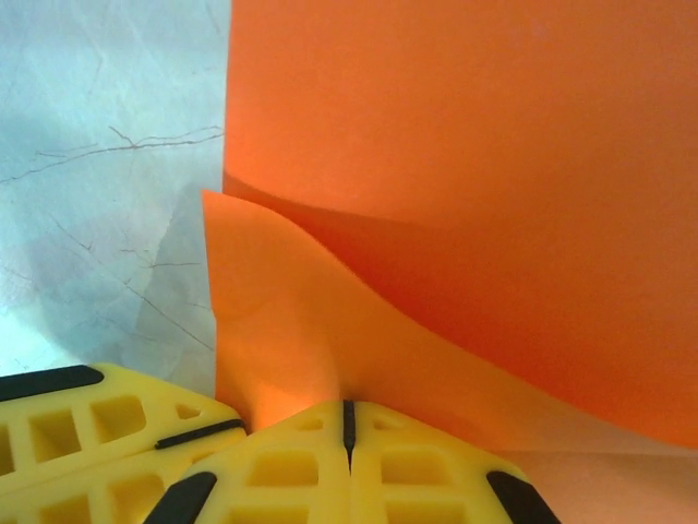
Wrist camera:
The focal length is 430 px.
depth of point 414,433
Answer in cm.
From the viewpoint of this photo, point 414,433 is 7.4 cm away.
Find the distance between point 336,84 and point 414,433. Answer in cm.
Going straight from point 336,84 to point 414,433 covers 6.0 cm.
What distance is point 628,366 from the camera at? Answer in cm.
The distance from the camera to point 628,366 is 6.3 cm.
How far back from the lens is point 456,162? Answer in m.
Looking through the camera, point 456,162 is about 0.063 m away.
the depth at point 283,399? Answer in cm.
Looking through the camera, point 283,399 is about 10.0 cm away.
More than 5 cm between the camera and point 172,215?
Yes
